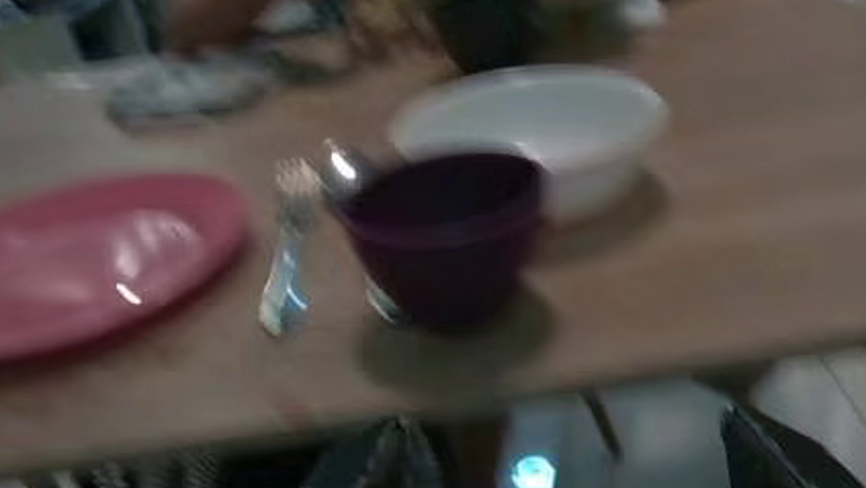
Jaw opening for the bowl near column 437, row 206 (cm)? Roughly 7.8 cm.
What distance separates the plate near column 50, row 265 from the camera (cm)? It's roughly 50.4 cm from the lens.
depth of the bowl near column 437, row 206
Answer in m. Around 0.423 m.
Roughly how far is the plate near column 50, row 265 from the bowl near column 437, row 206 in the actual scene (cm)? Roughly 25.7 cm.
